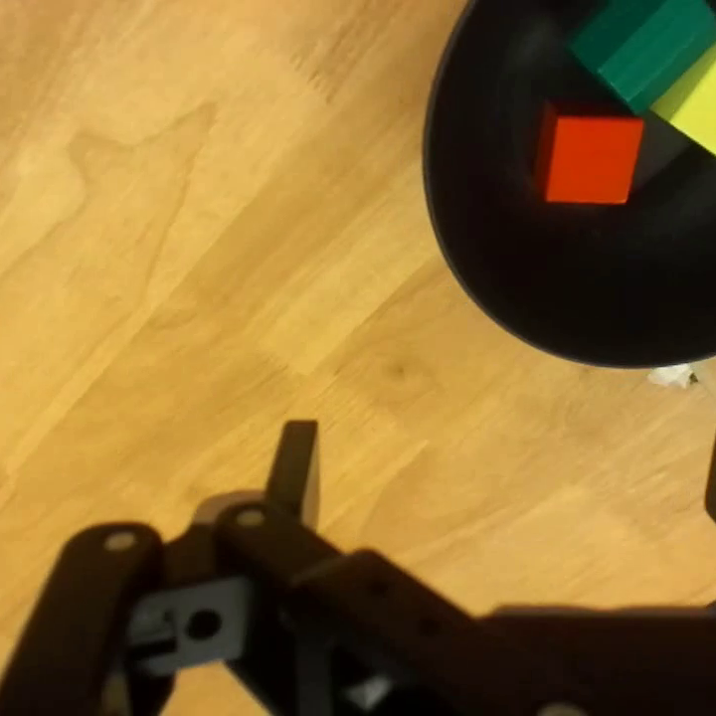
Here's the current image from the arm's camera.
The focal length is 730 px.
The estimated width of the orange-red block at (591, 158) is 3.5 centimetres.
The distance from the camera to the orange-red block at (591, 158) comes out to 28.3 centimetres.
